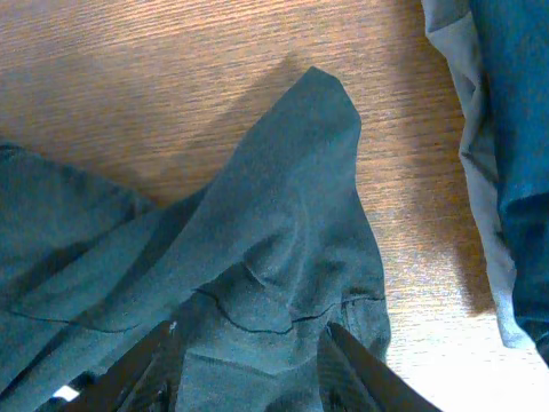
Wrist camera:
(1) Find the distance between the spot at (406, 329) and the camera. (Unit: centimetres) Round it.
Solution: 19
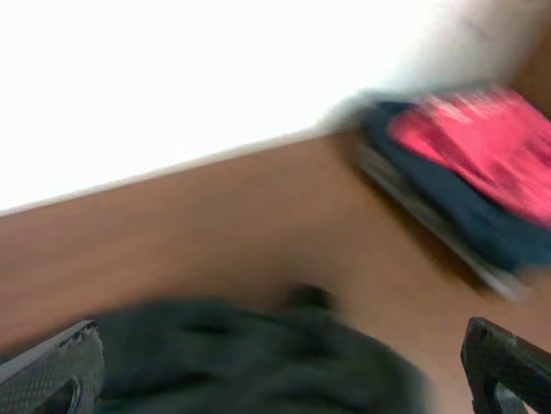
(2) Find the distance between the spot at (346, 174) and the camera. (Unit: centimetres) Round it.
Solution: 52
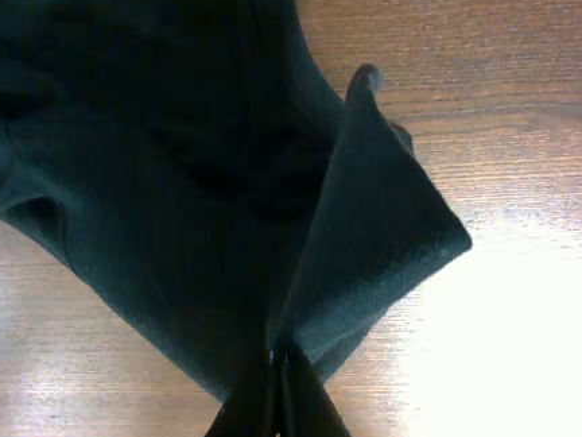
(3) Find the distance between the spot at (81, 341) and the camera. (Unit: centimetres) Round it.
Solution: 31
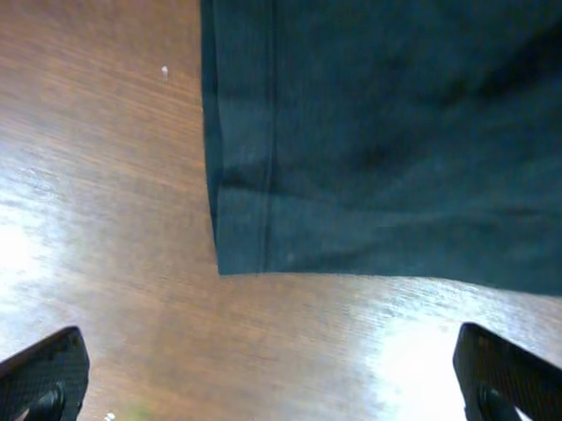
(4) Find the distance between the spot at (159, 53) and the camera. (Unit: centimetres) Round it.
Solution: 16
